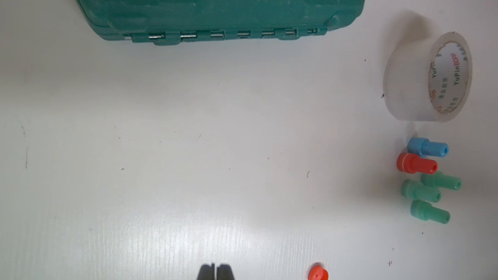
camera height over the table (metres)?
It's 0.215 meters up.
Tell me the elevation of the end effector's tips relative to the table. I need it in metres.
The drop is 0.132 meters.
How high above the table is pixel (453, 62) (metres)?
It's 0.033 meters up.
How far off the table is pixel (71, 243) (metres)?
It's 0.000 meters up.
